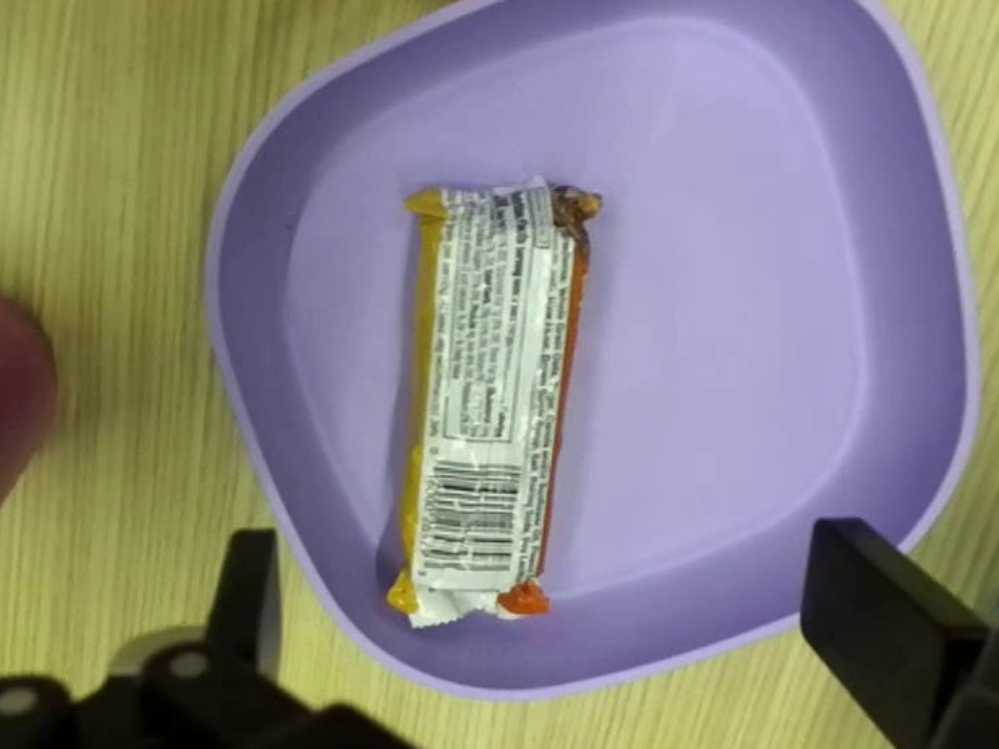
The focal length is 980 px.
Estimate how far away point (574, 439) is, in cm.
28.7
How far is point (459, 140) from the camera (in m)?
0.260
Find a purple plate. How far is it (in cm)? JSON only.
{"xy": [713, 289], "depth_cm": 27.3}
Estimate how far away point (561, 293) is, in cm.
24.6
